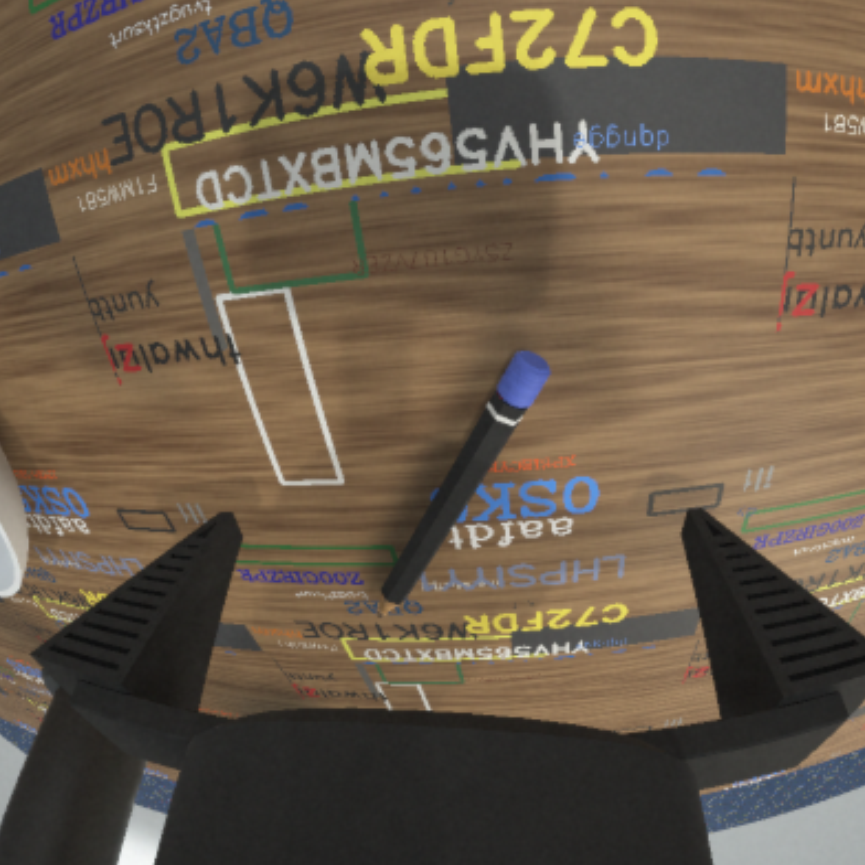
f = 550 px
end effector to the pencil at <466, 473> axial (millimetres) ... 15
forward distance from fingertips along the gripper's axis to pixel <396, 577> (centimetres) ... 1.6
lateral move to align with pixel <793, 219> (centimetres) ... right by 7.6
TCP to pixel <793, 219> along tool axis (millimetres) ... 23
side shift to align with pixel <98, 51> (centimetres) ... left by 7.9
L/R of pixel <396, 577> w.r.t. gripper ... left
